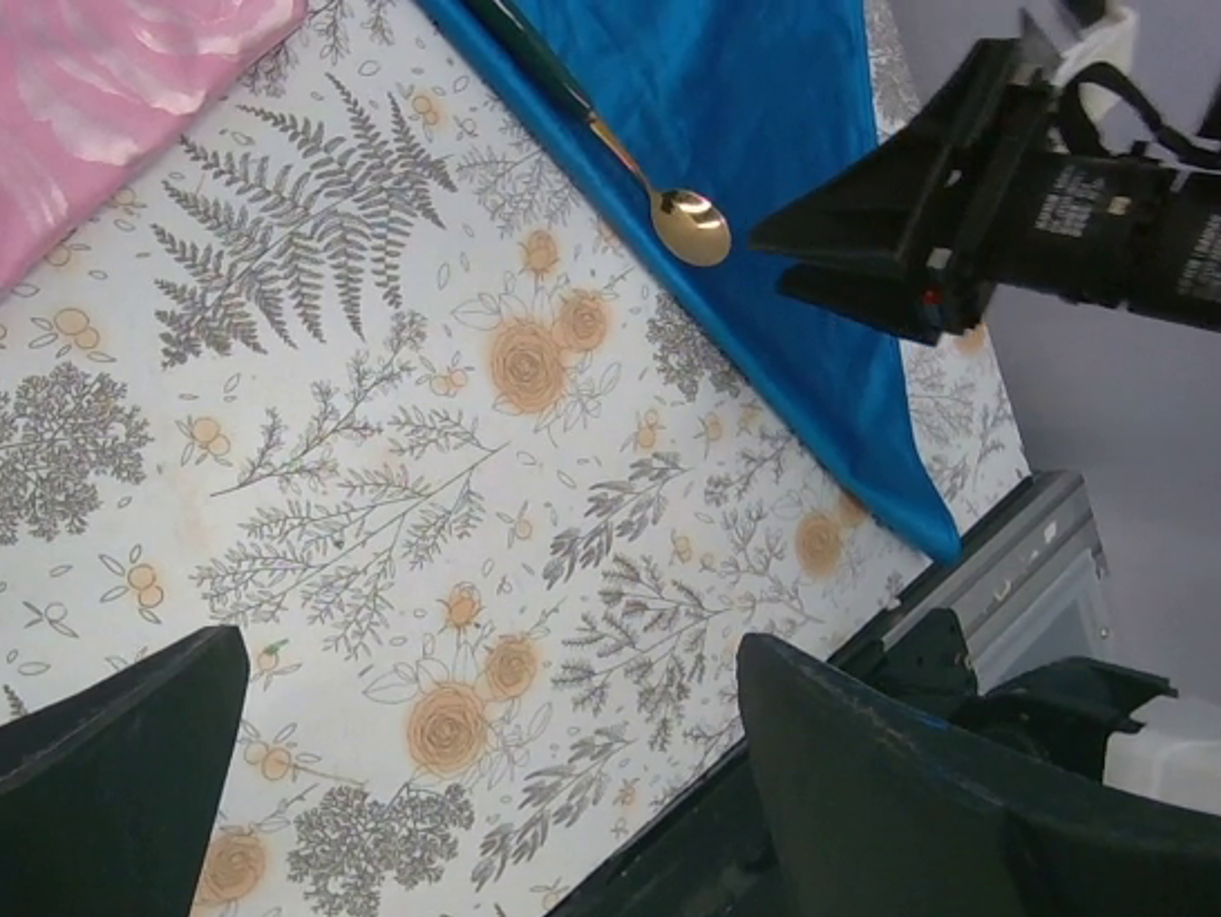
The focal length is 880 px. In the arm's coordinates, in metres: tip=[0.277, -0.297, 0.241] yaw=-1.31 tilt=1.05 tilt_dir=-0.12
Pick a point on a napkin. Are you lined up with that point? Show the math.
Napkin: at (734, 99)
Spot straight below the gripper: (181, 622)
Offset right in the picture ~ 0.282 m
Offset up in the picture ~ 0.287 m
Picture right, in the arm's axes = (cos(yaw), sin(yaw)) = (cos(-1.31), sin(-1.31)) = (0.258, -0.966)
Picture up, in the arm's axes = (-sin(yaw), cos(yaw)) = (0.966, 0.258)
Move = offset right * picture right + offset up * picture up = 0.282 * (0.258, -0.966) + 0.287 * (0.966, 0.258) = (0.350, -0.198) m
Goal = tip + move = (0.277, -0.297) + (0.350, -0.198) = (0.627, -0.495) m
Distance to move = sqrt(0.350**2 + (-0.198)**2) = 0.402 m
Lined up (within 0.02 m)? 0.402 >= 0.02, so no
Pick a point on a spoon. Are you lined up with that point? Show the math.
Spoon: at (689, 224)
Spot straight below the gripper: (181, 622)
Offset right in the picture ~ 0.240 m
Offset up in the picture ~ 0.202 m
Picture right, in the arm's axes = (cos(yaw), sin(yaw)) = (cos(-1.31), sin(-1.31)) = (0.258, -0.966)
Picture up, in the arm's axes = (-sin(yaw), cos(yaw)) = (0.966, 0.258)
Move = offset right * picture right + offset up * picture up = 0.240 * (0.258, -0.966) + 0.202 * (0.966, 0.258) = (0.257, -0.180) m
Goal = tip + move = (0.277, -0.297) + (0.257, -0.180) = (0.534, -0.477) m
Distance to move = sqrt(0.257**2 + (-0.180)**2) = 0.314 m
Lined up (within 0.02 m)? 0.314 >= 0.02, so no
